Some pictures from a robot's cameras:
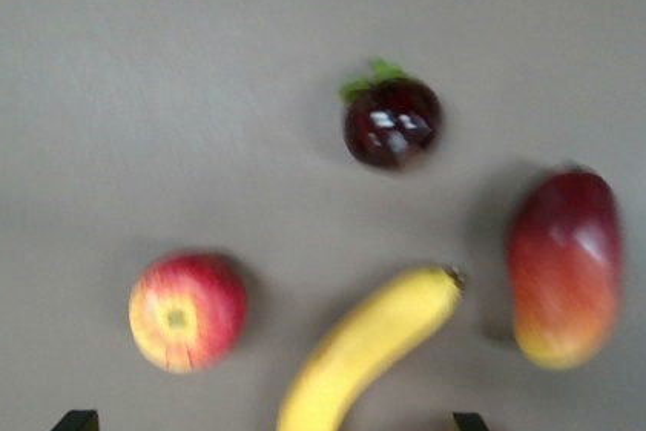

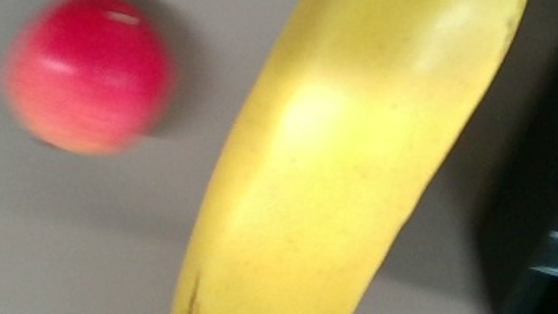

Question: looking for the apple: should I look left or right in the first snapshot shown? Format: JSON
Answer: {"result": "left"}

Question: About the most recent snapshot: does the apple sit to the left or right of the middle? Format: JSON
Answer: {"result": "left"}

